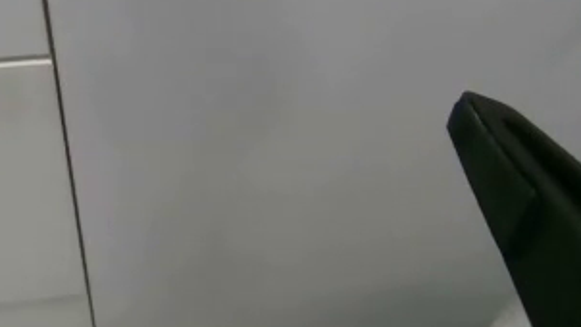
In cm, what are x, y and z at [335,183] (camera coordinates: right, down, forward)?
(2.9, 1.4, 45.7)

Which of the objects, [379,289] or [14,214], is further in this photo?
[379,289]

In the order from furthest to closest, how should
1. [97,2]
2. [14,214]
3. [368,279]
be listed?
1. [368,279]
2. [14,214]
3. [97,2]

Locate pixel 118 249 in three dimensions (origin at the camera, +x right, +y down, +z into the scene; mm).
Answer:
(-124, 62, 441)

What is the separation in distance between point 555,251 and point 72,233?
0.366m

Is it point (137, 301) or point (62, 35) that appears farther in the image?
point (137, 301)

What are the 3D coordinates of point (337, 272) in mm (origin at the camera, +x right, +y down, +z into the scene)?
(36, 89, 534)

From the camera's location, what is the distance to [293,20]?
35.4 centimetres

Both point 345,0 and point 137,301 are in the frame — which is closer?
point 345,0

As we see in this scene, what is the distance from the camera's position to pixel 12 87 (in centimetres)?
32.8

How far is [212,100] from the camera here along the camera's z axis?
37.5 centimetres

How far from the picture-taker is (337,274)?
0.536 metres

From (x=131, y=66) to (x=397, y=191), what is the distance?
8.93 inches

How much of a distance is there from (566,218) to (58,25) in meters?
0.274

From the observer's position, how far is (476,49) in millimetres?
407

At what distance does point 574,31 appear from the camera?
421mm

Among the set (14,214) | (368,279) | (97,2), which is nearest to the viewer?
(97,2)

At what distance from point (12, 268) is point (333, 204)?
237 mm

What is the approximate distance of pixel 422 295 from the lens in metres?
0.592

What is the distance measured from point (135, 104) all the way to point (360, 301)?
30.3 cm

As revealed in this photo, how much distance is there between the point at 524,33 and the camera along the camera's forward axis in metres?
0.410

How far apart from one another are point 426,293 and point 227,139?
0.918 ft

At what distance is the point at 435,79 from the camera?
41.5 cm
